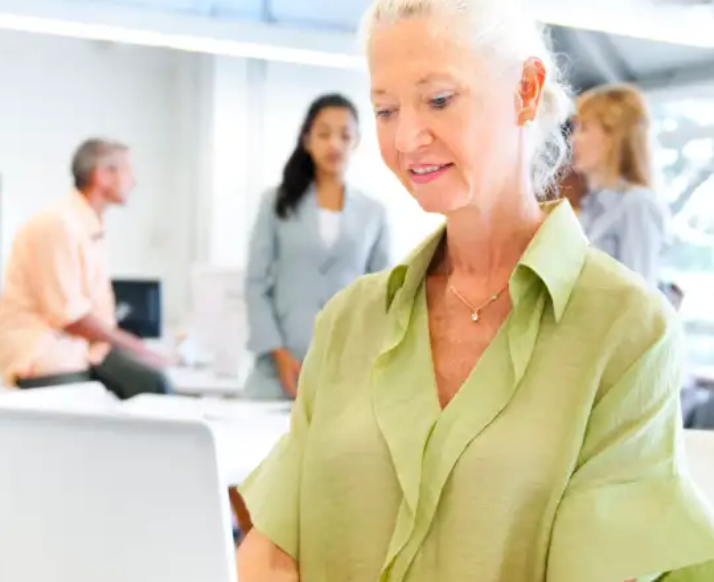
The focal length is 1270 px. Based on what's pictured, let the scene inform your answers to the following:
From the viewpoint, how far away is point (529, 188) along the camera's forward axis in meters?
1.37

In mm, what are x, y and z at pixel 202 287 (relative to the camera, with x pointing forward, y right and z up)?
(4250, -511, 10)

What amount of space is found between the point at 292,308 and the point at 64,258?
3.43ft

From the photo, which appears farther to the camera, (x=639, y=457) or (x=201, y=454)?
(x=639, y=457)

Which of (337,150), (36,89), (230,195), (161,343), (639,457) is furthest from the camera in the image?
(230,195)

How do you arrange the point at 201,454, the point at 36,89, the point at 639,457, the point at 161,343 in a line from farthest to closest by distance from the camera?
the point at 36,89 > the point at 161,343 > the point at 639,457 > the point at 201,454

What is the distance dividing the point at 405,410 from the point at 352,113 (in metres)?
2.44

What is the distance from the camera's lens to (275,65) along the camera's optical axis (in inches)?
380

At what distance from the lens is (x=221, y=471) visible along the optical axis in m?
0.72

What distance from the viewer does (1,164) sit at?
769 cm

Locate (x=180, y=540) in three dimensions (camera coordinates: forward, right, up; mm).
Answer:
(738, -102, -145)

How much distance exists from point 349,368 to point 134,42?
6.83 metres

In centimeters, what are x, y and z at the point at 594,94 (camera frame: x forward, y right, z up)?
(389, 73, 60)

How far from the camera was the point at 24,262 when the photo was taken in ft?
14.4

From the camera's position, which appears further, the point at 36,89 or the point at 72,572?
the point at 36,89

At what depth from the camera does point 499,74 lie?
1.30 metres

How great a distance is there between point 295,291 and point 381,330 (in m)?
2.35

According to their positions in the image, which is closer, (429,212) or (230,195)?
(429,212)

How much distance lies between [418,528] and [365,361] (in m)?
0.21

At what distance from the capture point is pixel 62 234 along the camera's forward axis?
14.3ft

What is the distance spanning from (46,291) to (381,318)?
10.3ft

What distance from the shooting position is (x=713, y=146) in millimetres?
8871

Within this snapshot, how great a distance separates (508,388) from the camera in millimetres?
1249
